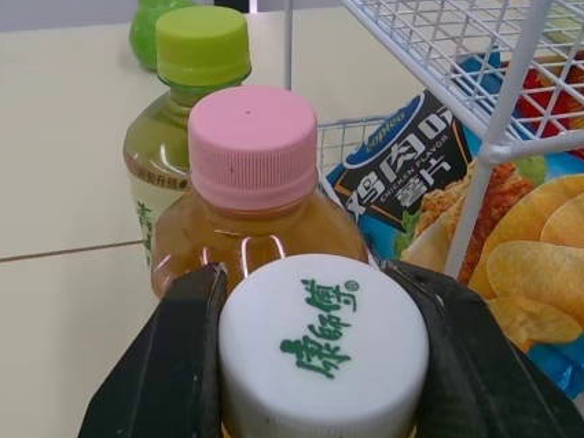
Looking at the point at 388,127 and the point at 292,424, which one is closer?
the point at 292,424

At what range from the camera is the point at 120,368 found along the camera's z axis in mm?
68

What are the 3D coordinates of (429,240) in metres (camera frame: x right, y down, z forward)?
(0.054, 0.009, 0.217)

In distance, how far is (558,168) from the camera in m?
0.20

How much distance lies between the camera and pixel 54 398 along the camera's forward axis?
0.732 ft

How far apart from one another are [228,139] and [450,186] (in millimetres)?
127

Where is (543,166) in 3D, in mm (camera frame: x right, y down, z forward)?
(89, -19, 197)

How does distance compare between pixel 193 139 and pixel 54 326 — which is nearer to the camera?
pixel 193 139

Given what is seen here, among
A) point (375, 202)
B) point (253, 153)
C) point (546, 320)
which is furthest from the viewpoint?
point (375, 202)

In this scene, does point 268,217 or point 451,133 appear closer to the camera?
point 268,217

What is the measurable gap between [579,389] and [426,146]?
0.11 m

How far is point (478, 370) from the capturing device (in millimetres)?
66

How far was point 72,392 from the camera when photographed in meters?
0.23

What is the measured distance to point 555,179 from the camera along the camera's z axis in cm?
19.3

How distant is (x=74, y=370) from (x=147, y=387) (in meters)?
0.20

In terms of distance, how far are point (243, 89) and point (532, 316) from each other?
125 millimetres

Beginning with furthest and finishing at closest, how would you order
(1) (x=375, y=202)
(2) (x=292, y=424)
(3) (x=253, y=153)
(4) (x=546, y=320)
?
(1) (x=375, y=202), (4) (x=546, y=320), (3) (x=253, y=153), (2) (x=292, y=424)

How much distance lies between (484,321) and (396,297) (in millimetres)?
13

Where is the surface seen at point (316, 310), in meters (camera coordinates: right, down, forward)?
(0.003, 0.014, 0.080)

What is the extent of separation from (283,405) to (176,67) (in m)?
0.13

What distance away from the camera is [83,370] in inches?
9.24

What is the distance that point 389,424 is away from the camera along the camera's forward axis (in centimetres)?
6.9

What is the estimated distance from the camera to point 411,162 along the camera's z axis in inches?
9.46
